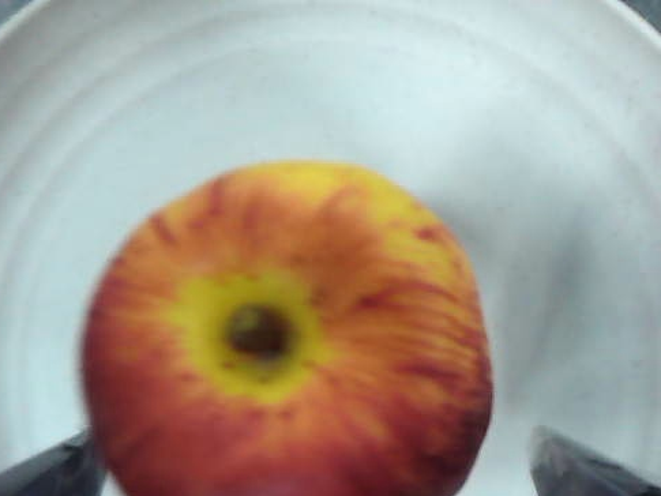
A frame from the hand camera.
the plate @ (579, 160) forward separation from the gripper tips along the gripper's axis	4.8 cm
hand lateral shift for the plate @ (579, 160)	6.6 cm to the right
range to the apple @ (286, 364) from gripper tips	4.2 cm
